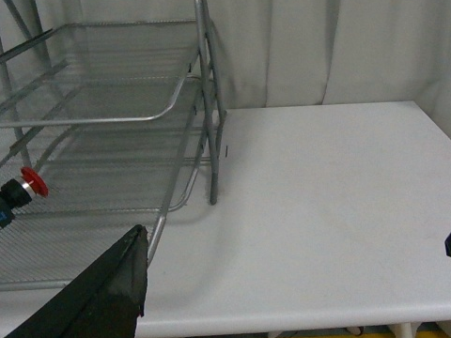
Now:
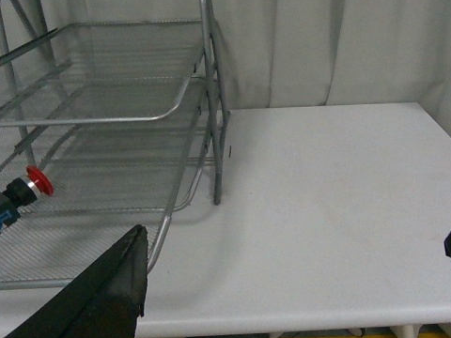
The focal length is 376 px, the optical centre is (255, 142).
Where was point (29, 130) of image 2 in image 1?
[24, 132]
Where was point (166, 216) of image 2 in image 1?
[161, 216]
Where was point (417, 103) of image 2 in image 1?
[414, 102]
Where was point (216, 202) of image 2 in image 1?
[212, 202]
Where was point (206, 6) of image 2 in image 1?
[201, 5]
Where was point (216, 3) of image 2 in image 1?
[211, 2]
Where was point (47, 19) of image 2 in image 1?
[42, 19]
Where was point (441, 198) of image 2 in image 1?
[438, 196]
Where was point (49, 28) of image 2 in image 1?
[44, 29]
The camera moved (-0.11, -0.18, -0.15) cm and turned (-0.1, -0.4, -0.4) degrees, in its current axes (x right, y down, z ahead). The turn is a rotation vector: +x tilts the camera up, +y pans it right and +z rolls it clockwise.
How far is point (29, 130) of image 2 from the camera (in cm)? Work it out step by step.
In image 1: (24, 132)
Lens distortion: small
With the camera's turn undone = (24, 132) rotated by (0.1, 0.4, 0.4) degrees = (28, 130)
Shift in x = 28 - 29 = -1 px, too small to triangulate
Depth by eye ≈ 59.1 cm
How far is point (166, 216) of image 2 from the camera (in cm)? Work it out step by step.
In image 1: (161, 216)
Lens distortion: small
With the camera's turn undone = (161, 216) rotated by (0.1, 0.4, 0.4) degrees = (163, 215)
Shift in x = 163 - 166 = -3 px, too small to triangulate
Depth by eye ≈ 35.4 cm
